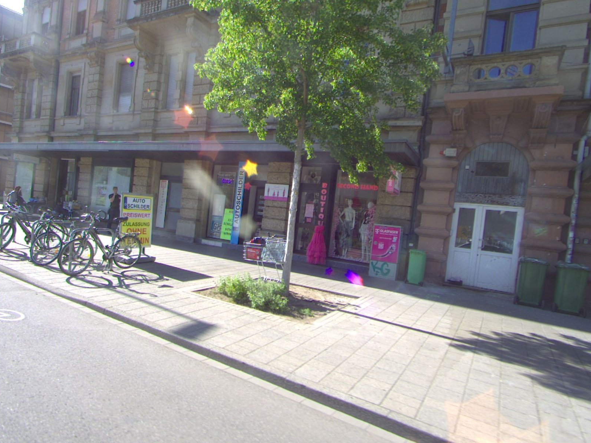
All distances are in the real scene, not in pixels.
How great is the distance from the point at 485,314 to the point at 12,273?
8.85 meters

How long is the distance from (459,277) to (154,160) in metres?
12.4

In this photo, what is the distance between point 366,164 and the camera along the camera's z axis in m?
7.91

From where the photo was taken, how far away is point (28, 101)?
21015 millimetres

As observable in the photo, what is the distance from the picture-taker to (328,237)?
11.8 metres

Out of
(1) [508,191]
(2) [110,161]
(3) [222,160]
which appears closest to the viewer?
(1) [508,191]

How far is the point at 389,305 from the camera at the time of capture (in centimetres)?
686

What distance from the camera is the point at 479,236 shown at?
9574 mm

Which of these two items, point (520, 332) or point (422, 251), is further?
point (422, 251)

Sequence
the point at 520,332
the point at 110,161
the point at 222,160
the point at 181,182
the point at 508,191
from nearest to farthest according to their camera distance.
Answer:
the point at 520,332 < the point at 508,191 < the point at 222,160 < the point at 181,182 < the point at 110,161

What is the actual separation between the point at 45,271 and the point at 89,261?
0.82 meters

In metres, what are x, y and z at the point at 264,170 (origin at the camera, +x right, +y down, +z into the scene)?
(-1.12, -1.78, 13.22)

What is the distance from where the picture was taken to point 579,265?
302 inches

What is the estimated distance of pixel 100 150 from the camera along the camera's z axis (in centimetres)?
1433

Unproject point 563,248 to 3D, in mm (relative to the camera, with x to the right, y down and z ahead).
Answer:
(6106, 603, 8449)

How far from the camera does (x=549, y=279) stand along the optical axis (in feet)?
28.2

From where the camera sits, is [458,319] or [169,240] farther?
[169,240]

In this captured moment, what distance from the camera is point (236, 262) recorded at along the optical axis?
1026 cm

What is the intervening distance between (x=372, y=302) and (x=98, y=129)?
53.5 ft

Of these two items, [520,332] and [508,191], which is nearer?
[520,332]

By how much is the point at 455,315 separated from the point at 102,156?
15440 mm

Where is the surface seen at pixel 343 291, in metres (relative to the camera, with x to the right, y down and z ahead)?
(1.02, 1.44, 7.78)

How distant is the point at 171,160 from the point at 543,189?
12610 millimetres
